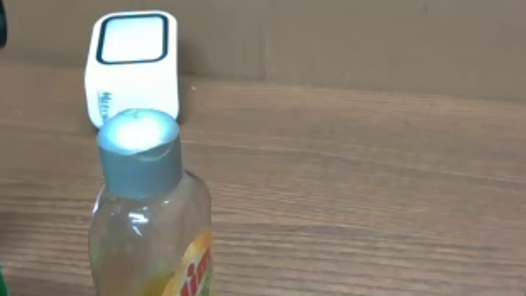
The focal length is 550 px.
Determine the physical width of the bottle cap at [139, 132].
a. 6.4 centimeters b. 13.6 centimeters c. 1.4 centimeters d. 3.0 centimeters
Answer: d.
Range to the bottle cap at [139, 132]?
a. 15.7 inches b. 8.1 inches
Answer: b.
